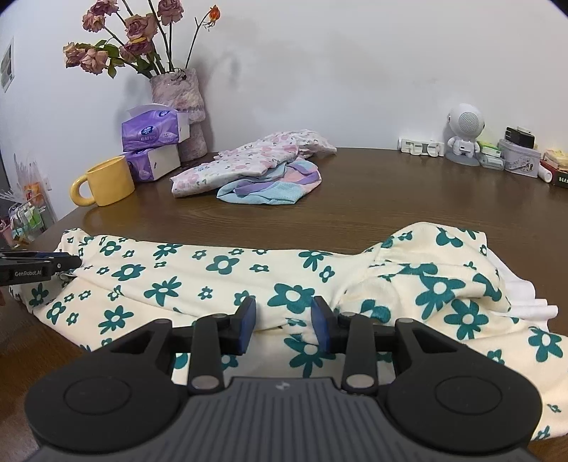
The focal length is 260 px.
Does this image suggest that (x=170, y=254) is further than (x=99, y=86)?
No

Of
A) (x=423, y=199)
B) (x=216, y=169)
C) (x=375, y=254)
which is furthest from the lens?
(x=216, y=169)

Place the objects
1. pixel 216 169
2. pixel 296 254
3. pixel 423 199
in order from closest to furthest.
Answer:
pixel 296 254 < pixel 423 199 < pixel 216 169

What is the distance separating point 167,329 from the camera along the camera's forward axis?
8.1cm

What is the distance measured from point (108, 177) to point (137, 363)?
19.68 inches

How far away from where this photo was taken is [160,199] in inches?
16.48

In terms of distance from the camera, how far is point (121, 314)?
0.575 ft

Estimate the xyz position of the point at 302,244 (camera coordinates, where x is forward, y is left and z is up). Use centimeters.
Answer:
(26.3, -1.8, -0.3)

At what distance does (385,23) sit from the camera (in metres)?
0.40

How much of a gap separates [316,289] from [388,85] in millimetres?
539

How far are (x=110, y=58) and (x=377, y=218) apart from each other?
68.1 cm

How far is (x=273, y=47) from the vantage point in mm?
508

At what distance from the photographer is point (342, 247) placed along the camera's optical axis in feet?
0.83

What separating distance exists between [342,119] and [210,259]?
0.49m

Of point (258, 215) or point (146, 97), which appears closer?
point (258, 215)

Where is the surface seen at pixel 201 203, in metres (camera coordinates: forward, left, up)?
(0.379, 0.123, 0.055)

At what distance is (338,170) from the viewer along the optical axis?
0.44 m

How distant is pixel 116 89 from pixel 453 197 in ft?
3.32

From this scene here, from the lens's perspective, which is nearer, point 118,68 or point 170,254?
point 170,254

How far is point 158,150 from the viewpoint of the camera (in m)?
0.51

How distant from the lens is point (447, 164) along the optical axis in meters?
0.45

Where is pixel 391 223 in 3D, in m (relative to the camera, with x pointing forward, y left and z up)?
(0.280, -0.120, 0.020)

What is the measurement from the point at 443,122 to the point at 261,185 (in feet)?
1.51
